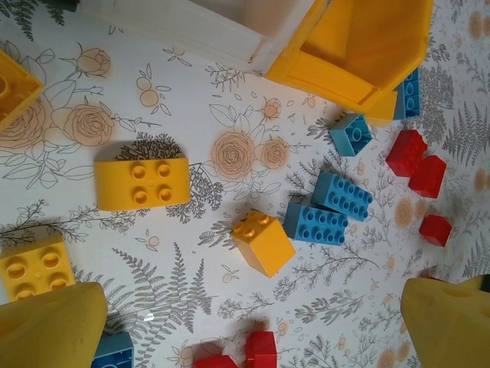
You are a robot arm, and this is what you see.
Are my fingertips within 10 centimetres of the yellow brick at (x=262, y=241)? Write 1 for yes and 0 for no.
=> 0
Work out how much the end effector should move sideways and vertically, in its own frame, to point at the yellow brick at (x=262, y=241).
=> 1.0 centimetres to the right, 6.9 centimetres down
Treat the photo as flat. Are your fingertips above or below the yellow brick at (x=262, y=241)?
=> below
